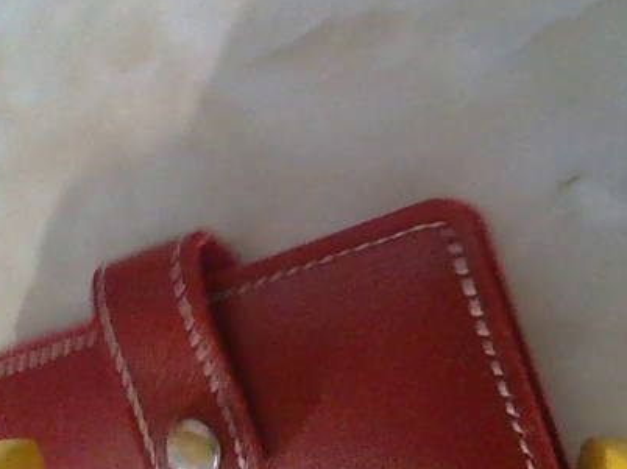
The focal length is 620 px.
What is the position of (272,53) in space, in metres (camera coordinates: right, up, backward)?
(-0.007, 0.029, -0.099)

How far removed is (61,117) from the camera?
0.11 meters

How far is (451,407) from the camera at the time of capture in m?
0.09

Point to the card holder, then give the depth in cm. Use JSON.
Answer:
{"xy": [351, 435], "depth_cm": 9.5}

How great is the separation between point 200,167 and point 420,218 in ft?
0.13

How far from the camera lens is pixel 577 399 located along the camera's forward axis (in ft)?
0.32

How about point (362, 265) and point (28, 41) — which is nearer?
point (362, 265)

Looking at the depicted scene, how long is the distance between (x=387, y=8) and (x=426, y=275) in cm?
4.0

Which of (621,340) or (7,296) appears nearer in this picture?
(621,340)

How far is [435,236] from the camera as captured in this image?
87mm

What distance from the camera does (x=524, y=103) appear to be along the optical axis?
90 millimetres

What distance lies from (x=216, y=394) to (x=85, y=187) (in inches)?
1.86

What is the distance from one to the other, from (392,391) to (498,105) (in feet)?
0.15

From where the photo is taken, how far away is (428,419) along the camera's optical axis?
9.1 centimetres

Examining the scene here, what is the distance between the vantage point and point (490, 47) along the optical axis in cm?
9.0

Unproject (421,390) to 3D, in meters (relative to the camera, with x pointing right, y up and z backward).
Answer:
(0.016, -0.023, -0.091)

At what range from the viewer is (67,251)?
0.389 ft

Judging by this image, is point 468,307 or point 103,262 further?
point 103,262
